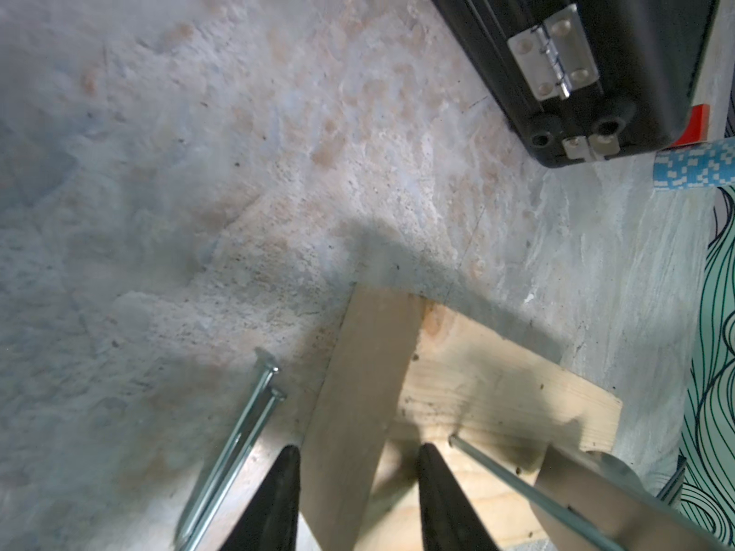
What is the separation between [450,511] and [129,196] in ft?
0.345

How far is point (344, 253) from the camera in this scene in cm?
11.6

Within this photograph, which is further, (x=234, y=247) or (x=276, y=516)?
(x=234, y=247)

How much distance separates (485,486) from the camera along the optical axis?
0.115 metres

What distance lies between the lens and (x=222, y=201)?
91mm

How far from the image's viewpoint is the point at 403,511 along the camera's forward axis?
90mm

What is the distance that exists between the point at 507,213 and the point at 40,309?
19.2 centimetres

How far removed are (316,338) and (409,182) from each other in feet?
0.234

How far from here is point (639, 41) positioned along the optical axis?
0.400ft

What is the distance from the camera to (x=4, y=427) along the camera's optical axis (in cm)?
6.8

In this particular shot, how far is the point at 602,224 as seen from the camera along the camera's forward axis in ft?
0.831

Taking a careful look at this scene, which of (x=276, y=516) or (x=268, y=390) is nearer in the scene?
(x=276, y=516)

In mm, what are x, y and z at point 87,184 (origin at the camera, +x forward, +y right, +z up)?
(73, -68, 21)

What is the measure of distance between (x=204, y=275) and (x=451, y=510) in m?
0.085

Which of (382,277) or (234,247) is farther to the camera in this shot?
(382,277)

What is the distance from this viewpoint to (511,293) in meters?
0.186

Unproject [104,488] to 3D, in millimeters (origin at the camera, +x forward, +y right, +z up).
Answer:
(80, -71, -54)
